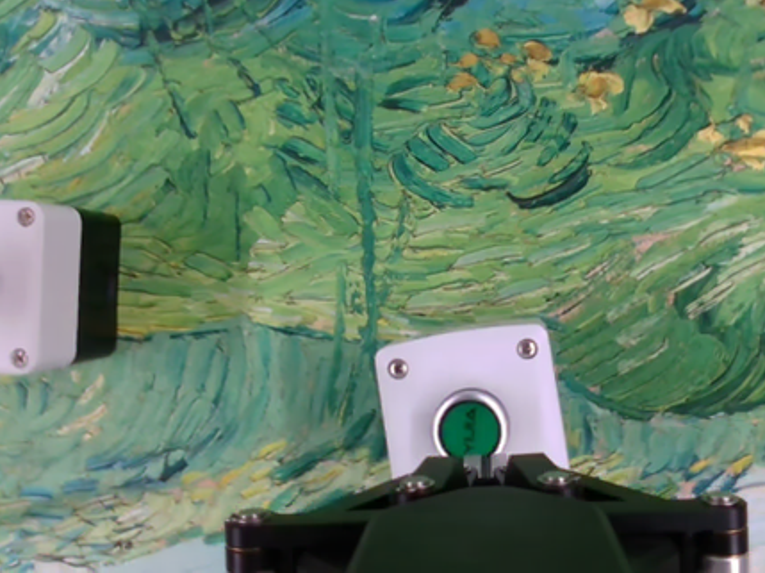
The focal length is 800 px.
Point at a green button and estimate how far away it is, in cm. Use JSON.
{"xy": [471, 423], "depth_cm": 30.8}
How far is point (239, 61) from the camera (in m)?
0.402
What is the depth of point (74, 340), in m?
0.361
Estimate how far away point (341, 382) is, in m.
0.397
